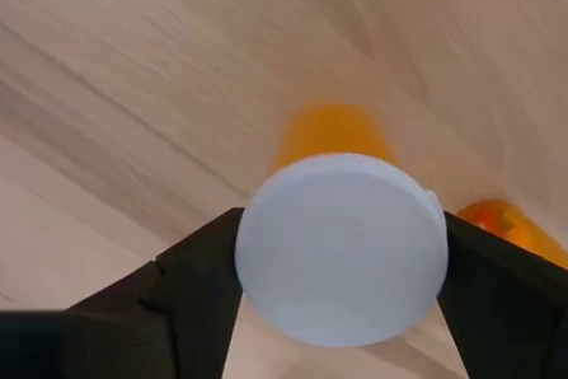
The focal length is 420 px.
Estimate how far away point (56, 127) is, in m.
0.205
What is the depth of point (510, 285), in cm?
7.0
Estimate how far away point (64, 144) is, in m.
0.208
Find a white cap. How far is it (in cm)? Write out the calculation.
Pixel: (342, 241)
Opposite edges: (235, 250), (446, 250)
Span in pixels = 446 − 235 = 211 px
True span ≈ 4.3 cm
Depth = focal length × true span / span in pixels = 420 × 4.3 / 211 = 8.6 cm
